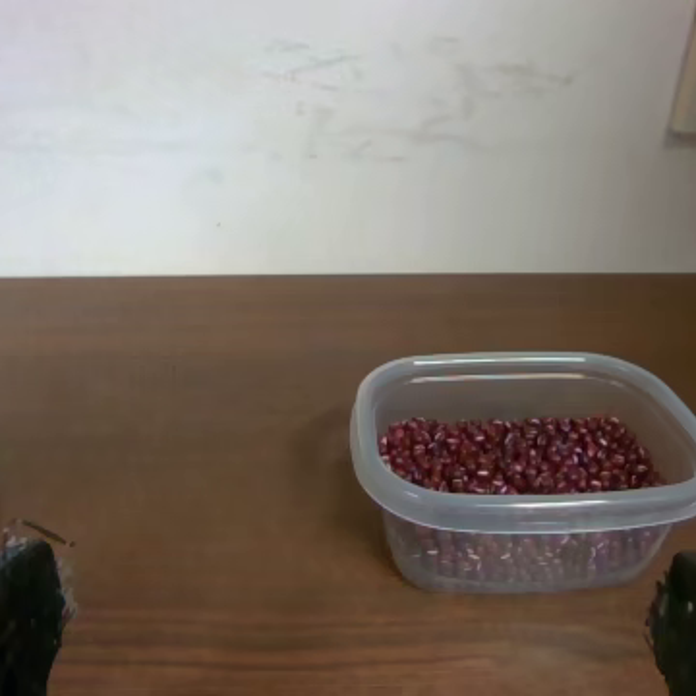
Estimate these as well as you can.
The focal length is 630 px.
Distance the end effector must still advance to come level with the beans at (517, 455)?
19.6 cm

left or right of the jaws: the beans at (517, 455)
Right

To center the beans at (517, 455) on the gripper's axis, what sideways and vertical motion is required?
Right 7.5 cm and down 11.1 cm

